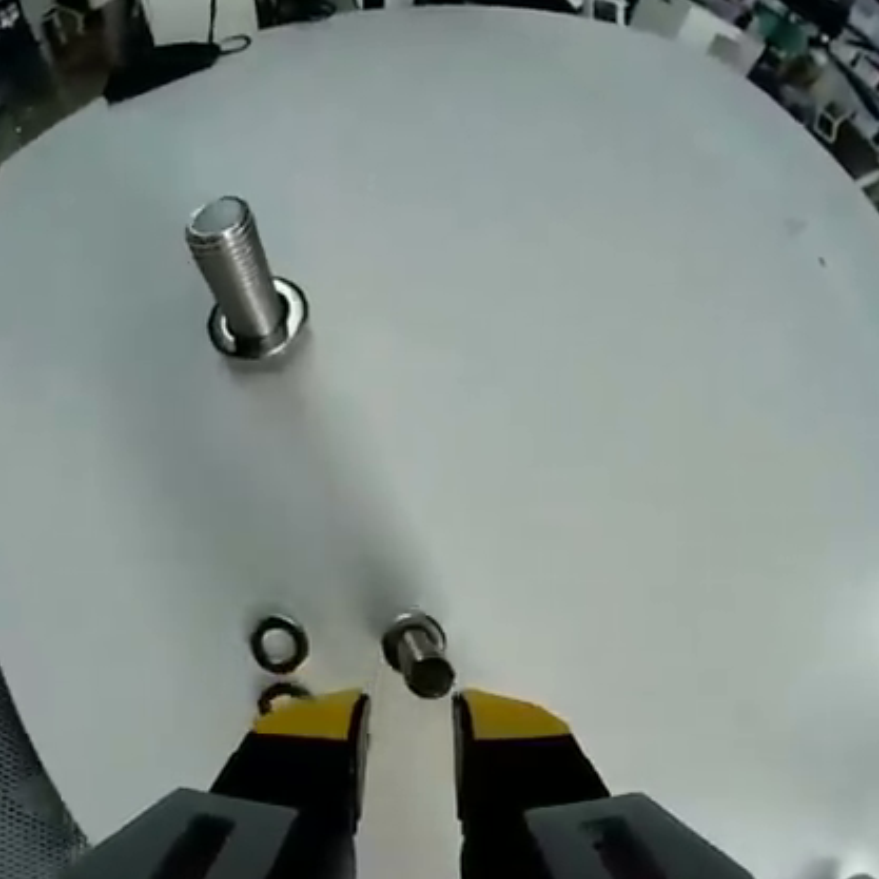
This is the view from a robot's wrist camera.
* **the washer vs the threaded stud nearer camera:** the threaded stud
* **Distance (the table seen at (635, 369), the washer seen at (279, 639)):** 17.8 cm
